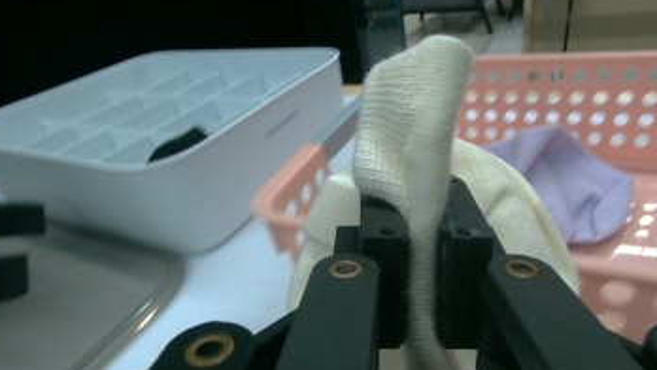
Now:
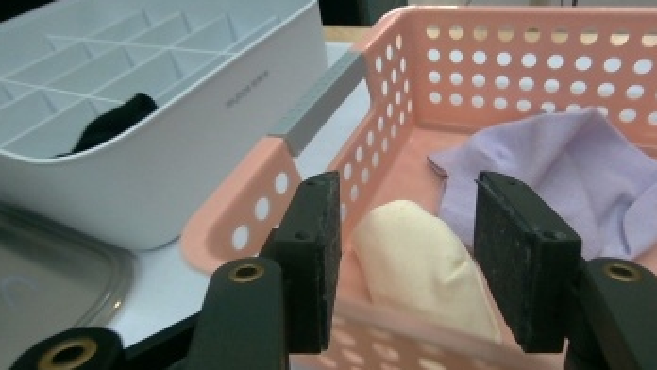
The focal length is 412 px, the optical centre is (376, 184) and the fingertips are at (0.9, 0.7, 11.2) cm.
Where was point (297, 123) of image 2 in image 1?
[331, 134]
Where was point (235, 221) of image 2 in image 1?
[288, 198]
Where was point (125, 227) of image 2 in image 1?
[183, 231]
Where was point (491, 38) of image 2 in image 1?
[500, 82]
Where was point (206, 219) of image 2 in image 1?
[268, 194]
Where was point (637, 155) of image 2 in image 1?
[603, 166]
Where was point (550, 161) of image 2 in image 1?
[528, 167]
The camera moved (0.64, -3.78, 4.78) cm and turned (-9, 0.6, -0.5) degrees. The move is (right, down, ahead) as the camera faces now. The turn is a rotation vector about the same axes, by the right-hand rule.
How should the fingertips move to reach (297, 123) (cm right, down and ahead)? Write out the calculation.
Same point in image 1: (331, 134)
Lens distortion: small
With the camera's turn undone = (331, 134) rotated by (9, -0.6, 0.5) degrees = (326, 66)
Shift in y = 66 - 123 = -57 px
Pixels from centre = 66 - 184 = -118 px
Depth = (focal length * move down - pixels from centre * move ahead) / shift = (412 * (-3.78) - (-118) * 4.78) / (-57) = (-1557.36 - (-564.04)) / (-57) = -993.32 / (-57) = 17.4 cm
Right of the camera = (x - centre x) * depth / focal length = (297 - 376) * 17.4 / 412 = -3.3 cm
Down from the camera = (y - centre y) * depth / focal length = (123 - 184) * 17.4 / 412 = -2.6 cm
Offset = (right, down, depth) - fingertips = (-3.3, -2.6, 17.4) - (0.9, 0.7, 11.2) = (-4.2, -3.3, 6.2) cm
Is that point where the fingertips would close? no
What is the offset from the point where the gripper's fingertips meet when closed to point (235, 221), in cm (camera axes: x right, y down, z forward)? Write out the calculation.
Same point in image 1: (288, 198)
Lens distortion: small
With the camera's turn undone = (288, 198) rotated by (9, -0.6, 0.5) degrees = (283, 132)
Shift in y = 132 - 221 = -89 px
Pixels from centre = 132 - 184 = -52 px
Depth = (focal length * move down - pixels from centre * move ahead) / shift = (412 * (-3.78) - (-52) * 4.78) / (-89) = (-1557.36 - (-248.56)) / (-89) = -1308.8 / (-89) = 14.7 cm
Right of the camera = (x - centre x) * depth / focal length = (235 - 376) * 14.7 / 412 = -5.0 cm
Down from the camera = (y - centre y) * depth / focal length = (221 - 184) * 14.7 / 412 = 1.3 cm
Offset = (right, down, depth) - fingertips = (-5.0, 1.3, 14.7) - (0.9, 0.7, 11.2) = (-5.9, 0.6, 3.5) cm
Is that point where the fingertips would close? no
